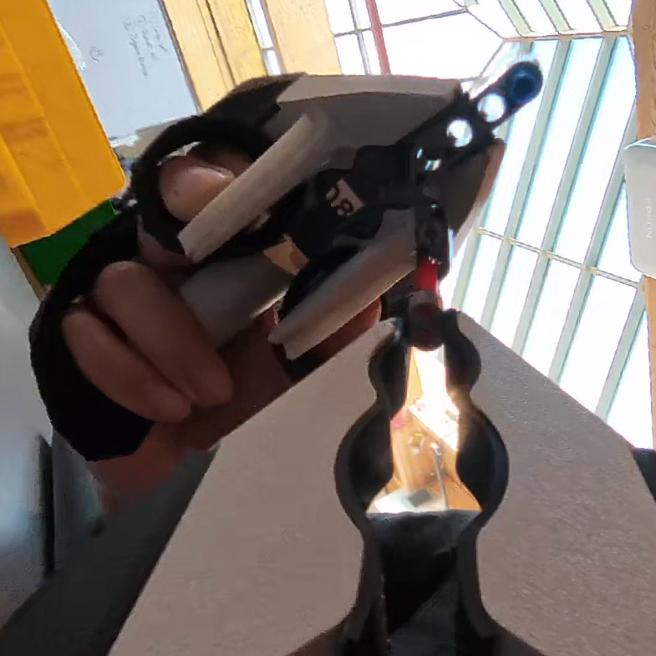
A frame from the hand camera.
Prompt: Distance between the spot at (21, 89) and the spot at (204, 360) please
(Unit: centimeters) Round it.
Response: around 29 centimeters

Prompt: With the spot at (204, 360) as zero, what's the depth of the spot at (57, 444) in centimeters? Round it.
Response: around 20 centimeters

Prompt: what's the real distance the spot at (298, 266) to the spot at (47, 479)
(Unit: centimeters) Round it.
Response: around 24 centimeters

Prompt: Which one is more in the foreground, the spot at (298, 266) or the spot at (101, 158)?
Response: the spot at (298, 266)

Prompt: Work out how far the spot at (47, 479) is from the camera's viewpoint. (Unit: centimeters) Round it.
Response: around 39 centimeters

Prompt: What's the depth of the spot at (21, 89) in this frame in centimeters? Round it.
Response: around 42 centimeters

